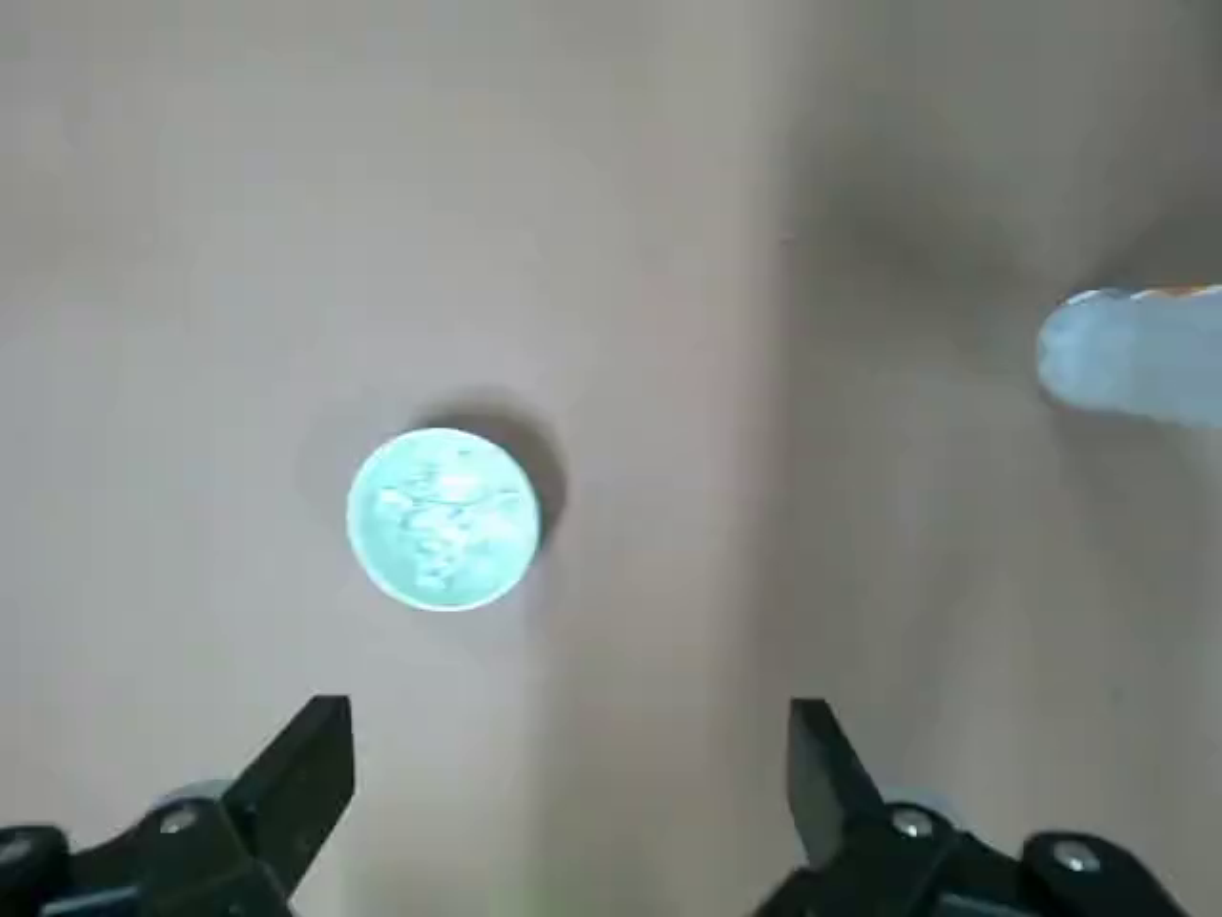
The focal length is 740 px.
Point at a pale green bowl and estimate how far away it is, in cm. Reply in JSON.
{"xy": [443, 507], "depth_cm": 56.3}
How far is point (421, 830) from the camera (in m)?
0.630
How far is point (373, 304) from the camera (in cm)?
55.8
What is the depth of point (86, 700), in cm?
61.9
